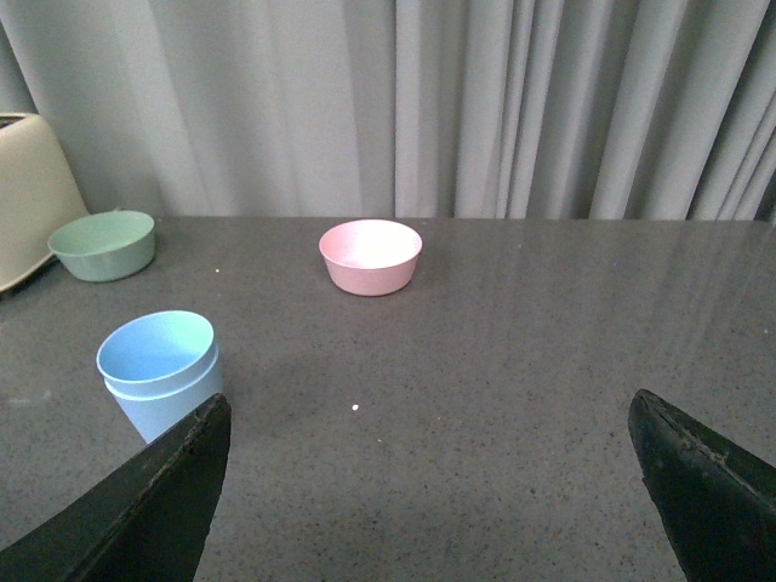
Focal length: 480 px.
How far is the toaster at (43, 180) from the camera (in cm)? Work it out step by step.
Physical size ~ 18.8 cm
Opposite edges: (43, 120), (43, 263)
Size in the image = 263 - 120 = 143 px
Depth = focal length * physical size / size in the image = 480 * 18.8 / 143 = 63.1 cm
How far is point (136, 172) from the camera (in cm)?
73.3
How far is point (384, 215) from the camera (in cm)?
75.6
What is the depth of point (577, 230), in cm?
71.6
